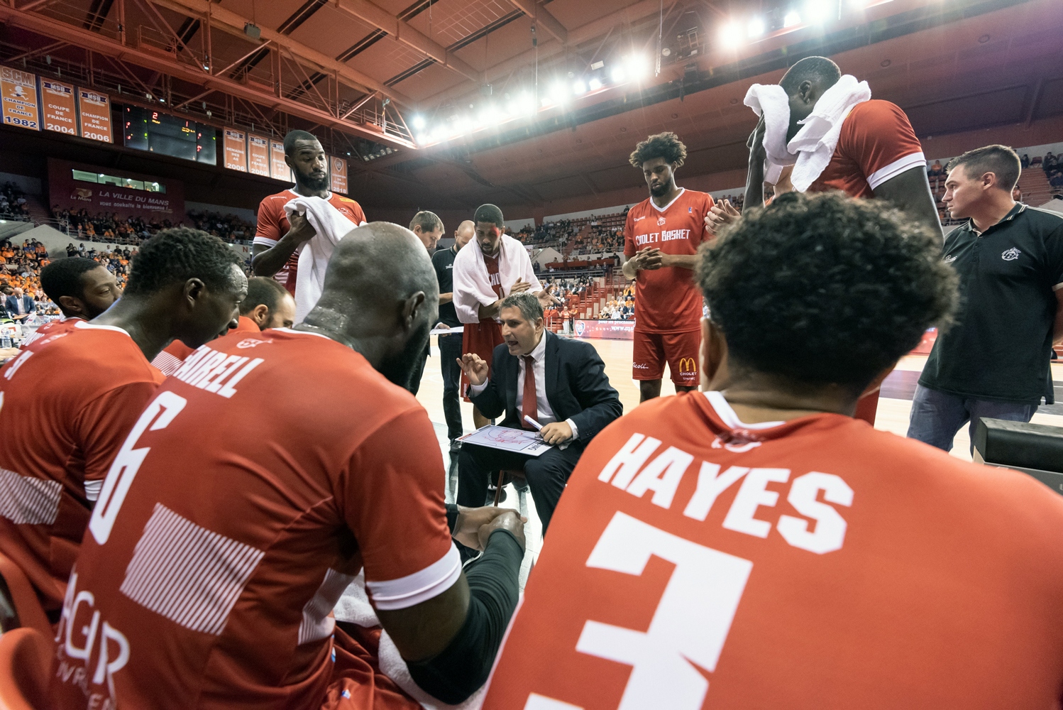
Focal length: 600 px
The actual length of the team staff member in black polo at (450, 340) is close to 1.54 metres.
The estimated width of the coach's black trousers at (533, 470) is 0.46 metres.
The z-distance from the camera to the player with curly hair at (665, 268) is 3.26 metres.
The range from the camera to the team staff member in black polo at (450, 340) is 4.03 metres.
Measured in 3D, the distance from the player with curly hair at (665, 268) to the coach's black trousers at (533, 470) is 1.47 metres.
